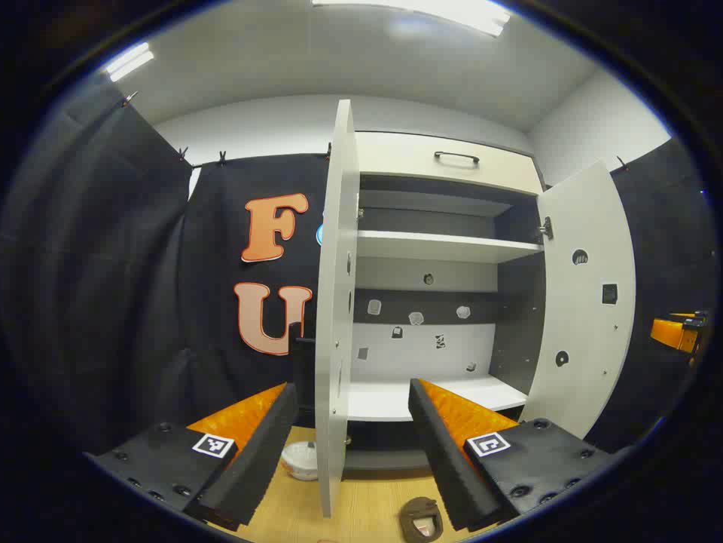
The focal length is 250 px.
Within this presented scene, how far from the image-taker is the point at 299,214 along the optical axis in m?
0.912

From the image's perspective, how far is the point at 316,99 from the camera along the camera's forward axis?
1.364m

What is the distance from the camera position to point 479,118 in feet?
5.366

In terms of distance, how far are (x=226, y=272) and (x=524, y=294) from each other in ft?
3.530

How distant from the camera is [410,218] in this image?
2.543 feet

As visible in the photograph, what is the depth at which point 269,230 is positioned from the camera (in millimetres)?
900

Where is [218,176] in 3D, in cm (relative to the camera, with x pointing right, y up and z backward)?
(-66.9, 52.2, -91.7)

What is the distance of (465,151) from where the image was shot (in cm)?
52.3

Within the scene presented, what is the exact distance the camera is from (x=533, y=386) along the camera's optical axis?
45.5cm

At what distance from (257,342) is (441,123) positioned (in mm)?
2187

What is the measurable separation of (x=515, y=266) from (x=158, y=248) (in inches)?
49.83

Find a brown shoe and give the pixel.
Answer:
(422, 519)

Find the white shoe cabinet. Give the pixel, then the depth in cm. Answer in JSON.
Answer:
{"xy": [447, 158], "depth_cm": 52.3}

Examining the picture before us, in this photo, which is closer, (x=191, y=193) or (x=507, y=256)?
(x=507, y=256)

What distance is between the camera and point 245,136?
1.180 metres

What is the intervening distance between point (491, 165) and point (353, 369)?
0.794 meters

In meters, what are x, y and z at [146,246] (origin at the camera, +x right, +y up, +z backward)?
(-0.777, 0.114, -0.613)

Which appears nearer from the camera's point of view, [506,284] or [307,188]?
[506,284]
